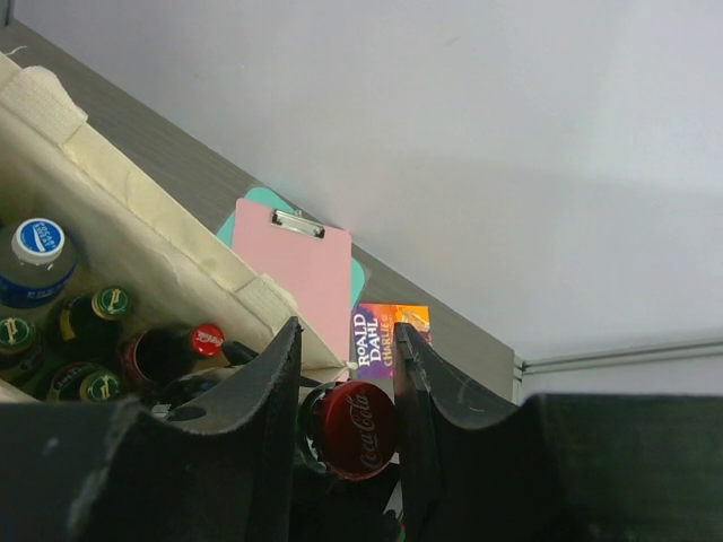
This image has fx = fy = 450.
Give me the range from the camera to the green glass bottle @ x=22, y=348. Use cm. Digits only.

32.2

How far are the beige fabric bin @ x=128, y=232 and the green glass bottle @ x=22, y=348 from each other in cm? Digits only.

11.9

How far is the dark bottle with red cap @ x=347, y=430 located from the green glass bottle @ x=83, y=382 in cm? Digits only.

31.5

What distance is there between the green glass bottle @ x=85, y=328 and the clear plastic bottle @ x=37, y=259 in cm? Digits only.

9.1

